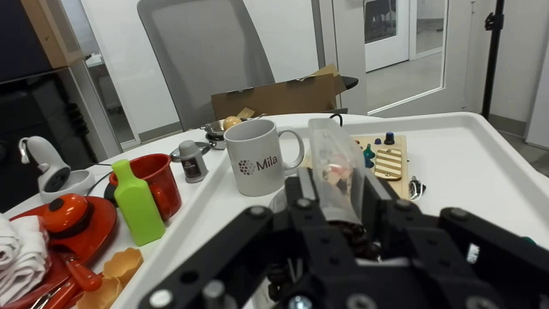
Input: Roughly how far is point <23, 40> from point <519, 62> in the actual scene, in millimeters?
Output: about 2675 mm
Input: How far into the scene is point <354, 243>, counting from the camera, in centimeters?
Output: about 14.1 cm
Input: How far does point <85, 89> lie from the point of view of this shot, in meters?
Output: about 1.240 m
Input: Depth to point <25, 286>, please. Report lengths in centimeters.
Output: about 37.8 cm
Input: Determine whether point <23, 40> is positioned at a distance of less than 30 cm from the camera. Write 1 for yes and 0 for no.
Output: 0
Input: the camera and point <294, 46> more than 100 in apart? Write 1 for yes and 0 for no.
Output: 0
